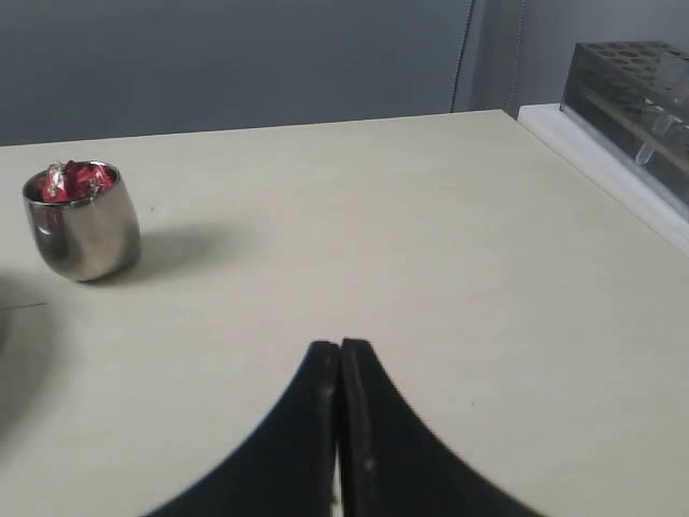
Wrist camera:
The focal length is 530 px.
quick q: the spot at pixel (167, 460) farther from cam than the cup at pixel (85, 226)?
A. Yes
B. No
B. No
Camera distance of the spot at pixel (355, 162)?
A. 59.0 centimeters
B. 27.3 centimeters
A. 59.0 centimeters
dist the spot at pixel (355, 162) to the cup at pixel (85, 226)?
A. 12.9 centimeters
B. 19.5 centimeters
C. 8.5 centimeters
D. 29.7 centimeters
D. 29.7 centimeters
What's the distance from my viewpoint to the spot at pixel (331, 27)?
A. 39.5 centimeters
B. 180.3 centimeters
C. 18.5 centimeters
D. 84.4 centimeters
D. 84.4 centimeters
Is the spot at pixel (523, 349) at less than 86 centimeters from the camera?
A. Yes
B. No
A. Yes
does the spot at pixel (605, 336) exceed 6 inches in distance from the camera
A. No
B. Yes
B. Yes
